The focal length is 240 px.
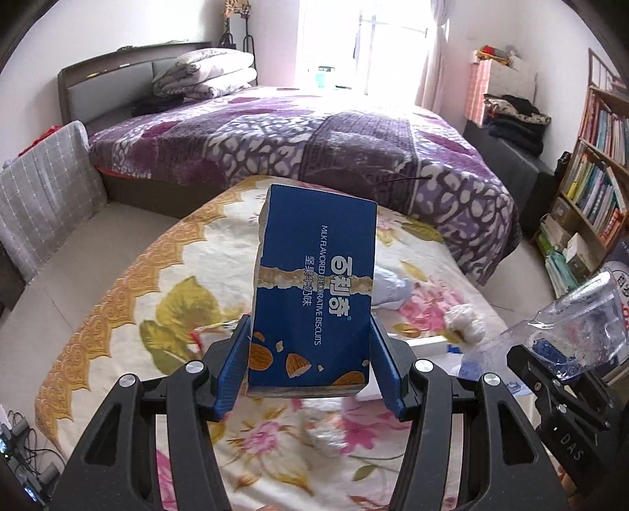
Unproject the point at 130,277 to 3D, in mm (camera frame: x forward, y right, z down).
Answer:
(311, -288, 27)

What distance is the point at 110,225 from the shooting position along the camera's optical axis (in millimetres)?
815

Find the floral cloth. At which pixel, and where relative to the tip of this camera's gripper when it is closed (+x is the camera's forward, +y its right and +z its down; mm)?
(118, 299), offset (149, -290, 24)

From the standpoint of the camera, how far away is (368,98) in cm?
129.8

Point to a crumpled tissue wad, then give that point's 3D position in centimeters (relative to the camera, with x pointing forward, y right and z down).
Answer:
(464, 324), at (26.2, 20.2, 8.4)

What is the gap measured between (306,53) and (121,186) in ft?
7.532

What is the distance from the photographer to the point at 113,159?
2.325 ft

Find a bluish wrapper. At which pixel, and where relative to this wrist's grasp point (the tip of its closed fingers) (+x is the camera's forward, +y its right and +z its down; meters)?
(393,289), offset (0.151, 0.102, 0.000)

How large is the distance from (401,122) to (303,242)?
2.937 ft

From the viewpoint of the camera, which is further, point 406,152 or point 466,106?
point 466,106

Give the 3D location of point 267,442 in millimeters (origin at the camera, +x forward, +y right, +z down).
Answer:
(186, -41, 178)

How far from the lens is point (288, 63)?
189.1cm

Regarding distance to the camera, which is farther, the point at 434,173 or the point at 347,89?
the point at 347,89

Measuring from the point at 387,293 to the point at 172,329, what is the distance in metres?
0.272

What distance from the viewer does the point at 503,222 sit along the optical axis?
0.427m

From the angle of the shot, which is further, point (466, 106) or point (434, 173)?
point (466, 106)

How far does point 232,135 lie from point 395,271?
53.0 centimetres

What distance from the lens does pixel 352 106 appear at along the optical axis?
931 millimetres

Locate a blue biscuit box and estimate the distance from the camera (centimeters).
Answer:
(315, 291), 10.6 centimeters

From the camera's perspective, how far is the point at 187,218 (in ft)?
1.400

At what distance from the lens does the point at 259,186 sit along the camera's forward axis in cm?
50.9
